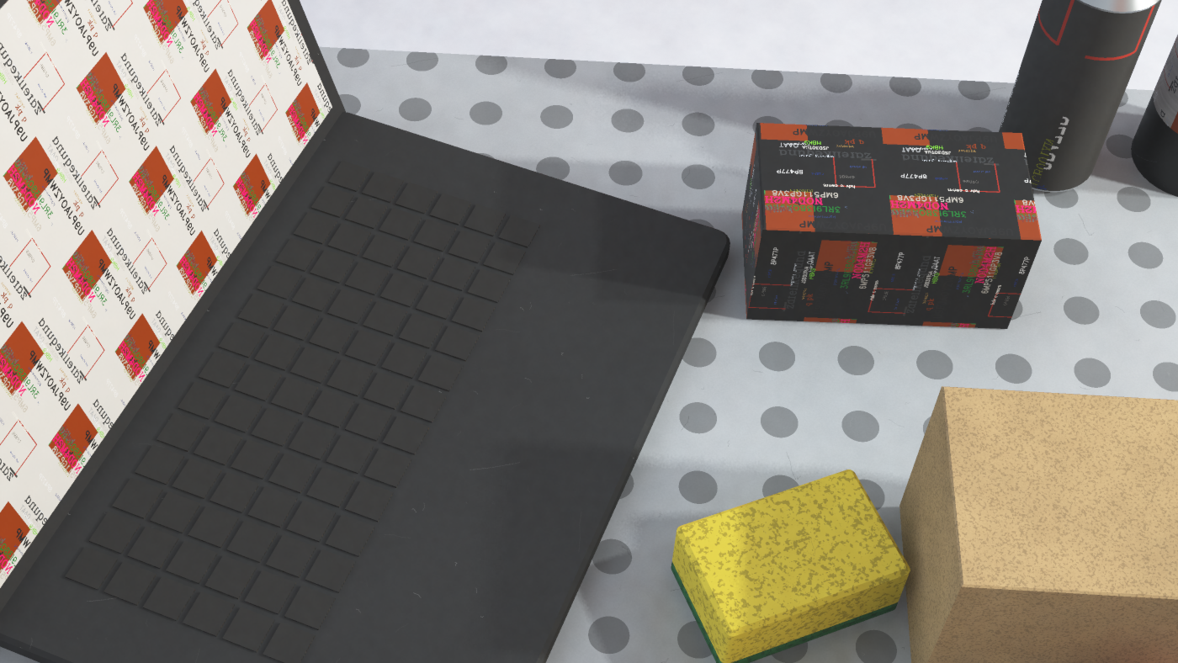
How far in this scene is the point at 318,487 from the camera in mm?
741

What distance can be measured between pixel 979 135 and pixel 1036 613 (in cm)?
26.4

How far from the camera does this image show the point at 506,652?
0.696m

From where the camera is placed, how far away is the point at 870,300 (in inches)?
31.78

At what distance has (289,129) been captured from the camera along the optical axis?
83.9 centimetres

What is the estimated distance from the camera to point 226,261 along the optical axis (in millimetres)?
808

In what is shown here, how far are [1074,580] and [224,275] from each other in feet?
1.384

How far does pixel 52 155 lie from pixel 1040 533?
0.427 metres

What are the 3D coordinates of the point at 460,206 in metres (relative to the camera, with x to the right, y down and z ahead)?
(-0.065, -0.064, 0.843)

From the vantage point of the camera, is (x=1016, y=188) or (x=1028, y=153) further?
(x=1028, y=153)

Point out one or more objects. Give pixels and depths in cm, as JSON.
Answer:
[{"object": "sponge", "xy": [787, 568], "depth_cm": 69.8}]

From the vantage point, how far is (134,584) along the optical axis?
70.9cm

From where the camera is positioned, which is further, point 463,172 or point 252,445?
point 463,172

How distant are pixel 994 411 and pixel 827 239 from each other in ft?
0.438

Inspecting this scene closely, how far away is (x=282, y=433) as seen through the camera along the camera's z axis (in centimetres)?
75.7

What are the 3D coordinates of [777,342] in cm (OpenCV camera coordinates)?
(9.2, 0.5, 81.4)

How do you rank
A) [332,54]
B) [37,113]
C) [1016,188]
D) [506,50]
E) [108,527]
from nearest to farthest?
1. [37,113]
2. [108,527]
3. [1016,188]
4. [332,54]
5. [506,50]

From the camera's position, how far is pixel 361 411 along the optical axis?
2.514 feet
